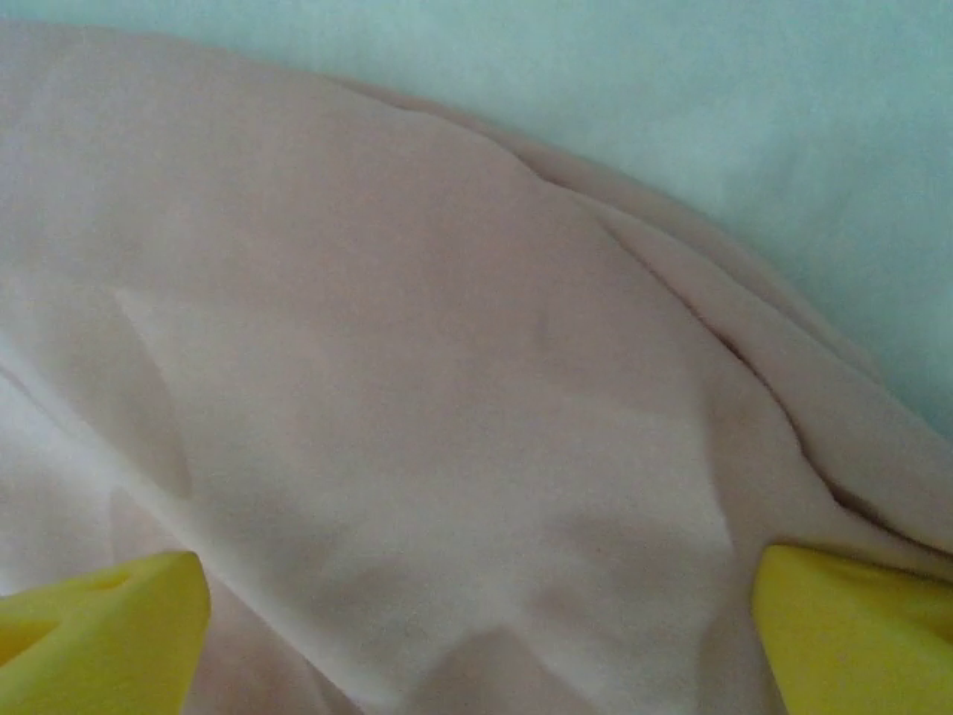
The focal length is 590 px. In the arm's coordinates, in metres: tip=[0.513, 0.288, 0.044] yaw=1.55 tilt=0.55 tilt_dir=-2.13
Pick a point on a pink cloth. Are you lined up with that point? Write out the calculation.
Pink cloth: pixel (478, 420)
Going straight down, the gripper lands at: (504, 552)
Offset right in the picture ≈ -0.005 m
Offset up in the picture ≈ 0.023 m
Picture right, in the arm's axes = (cos(yaw), sin(yaw)) = (cos(1.55), sin(1.55)) = (0.021, 1.000)
Picture up, in the arm's axes = (-sin(yaw), cos(yaw)) = (-1.000, 0.021)
Move = offset right × picture right + offset up × picture up = -0.005 × (0.021, 1.000) + 0.023 × (-1.000, 0.021) = (-0.023, -0.005) m
Goal = tip + move = (0.513, 0.288) + (-0.023, -0.005) = (0.490, 0.283) m
Length of the move = √((-0.023)² + (-0.005)²) = 0.024 m
Lined up (within 0.02 m)? 0.024 ≥ 0.02, so no
